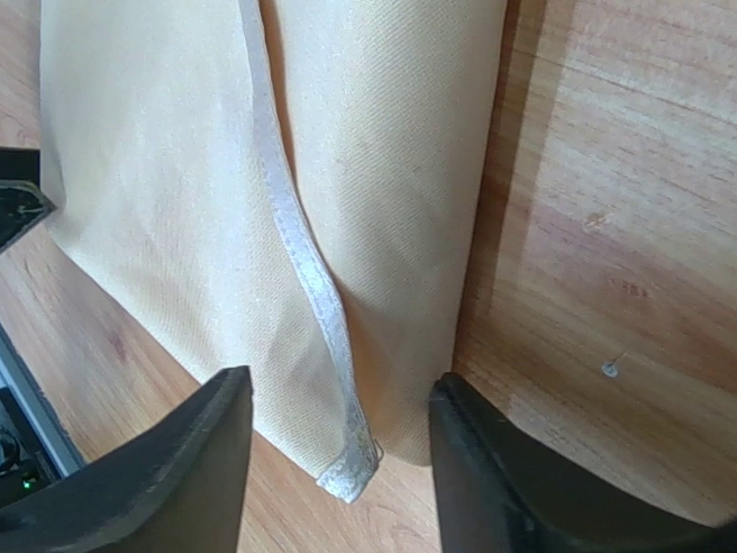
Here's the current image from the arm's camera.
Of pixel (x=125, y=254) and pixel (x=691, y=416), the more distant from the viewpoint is pixel (x=125, y=254).
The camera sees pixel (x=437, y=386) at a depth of 13.9 cm.
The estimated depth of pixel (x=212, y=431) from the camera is 11.1 cm.
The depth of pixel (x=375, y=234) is 14.1 cm.
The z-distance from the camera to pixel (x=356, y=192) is 14.0 cm.
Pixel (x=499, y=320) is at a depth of 14.8 cm.
